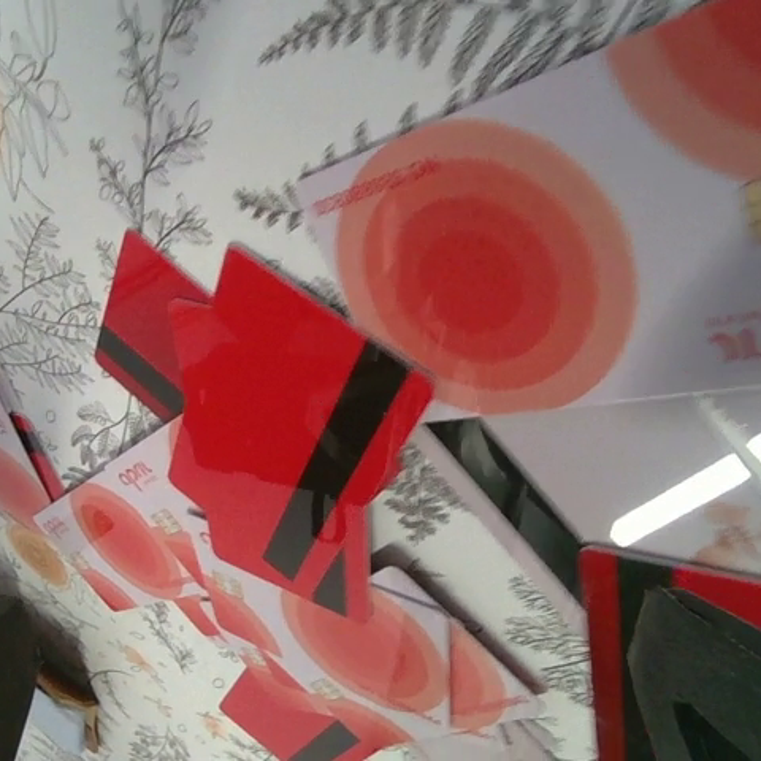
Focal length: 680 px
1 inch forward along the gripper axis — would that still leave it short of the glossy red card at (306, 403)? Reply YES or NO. YES.
